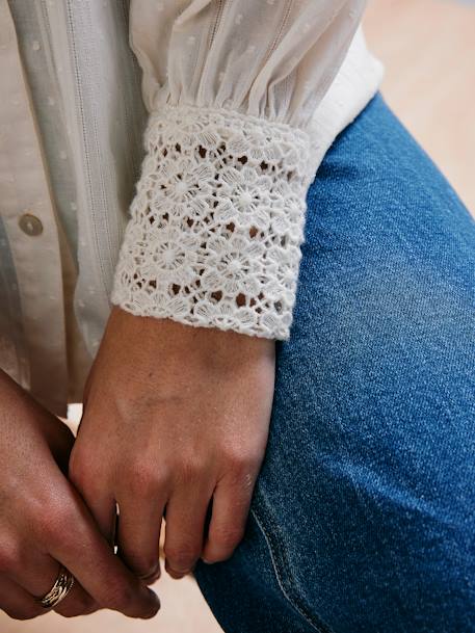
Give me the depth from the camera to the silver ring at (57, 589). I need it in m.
0.524
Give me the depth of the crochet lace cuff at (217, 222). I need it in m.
0.490
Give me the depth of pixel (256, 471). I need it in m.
0.502
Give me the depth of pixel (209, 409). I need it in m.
0.492
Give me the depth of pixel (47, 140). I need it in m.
0.534
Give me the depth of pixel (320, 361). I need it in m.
0.504
